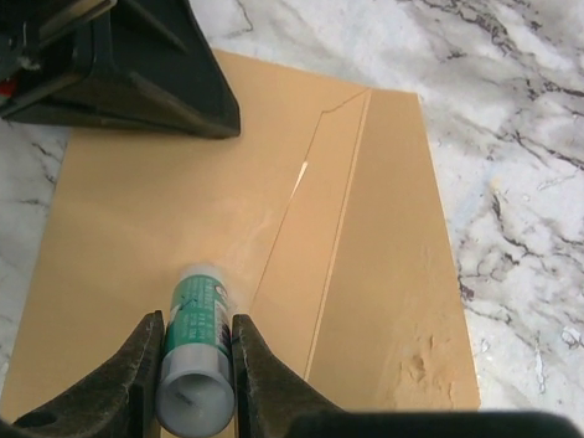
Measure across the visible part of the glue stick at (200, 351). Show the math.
Real span ~ 1.7 cm
Edge pixels: (164, 351), (230, 351)
Span in pixels = 230 - 164 = 66 px
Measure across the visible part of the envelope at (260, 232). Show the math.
Real span ~ 15.6 cm
Edge pixels: (44, 237), (444, 229)
Span in pixels = sqrt((444 - 44)**2 + (237 - 229)**2) = 400 px
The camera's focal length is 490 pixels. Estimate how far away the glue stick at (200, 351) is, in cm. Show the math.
Depth = focal length * real span / span in pixels = 490 * 1.7 / 66 = 12.6 cm
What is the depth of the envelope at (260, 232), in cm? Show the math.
Depth = focal length * real span / span in pixels = 490 * 15.6 / 400 = 19.1 cm
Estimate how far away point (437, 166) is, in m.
0.19
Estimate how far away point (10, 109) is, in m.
0.14
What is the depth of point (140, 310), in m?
0.18
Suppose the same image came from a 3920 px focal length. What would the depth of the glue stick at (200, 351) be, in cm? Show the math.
Depth = focal length * real span / span in pixels = 3920 * 1.7 / 66 = 101.0 cm
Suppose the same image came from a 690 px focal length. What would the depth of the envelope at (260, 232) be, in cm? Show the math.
Depth = focal length * real span / span in pixels = 690 * 15.6 / 400 = 26.9 cm
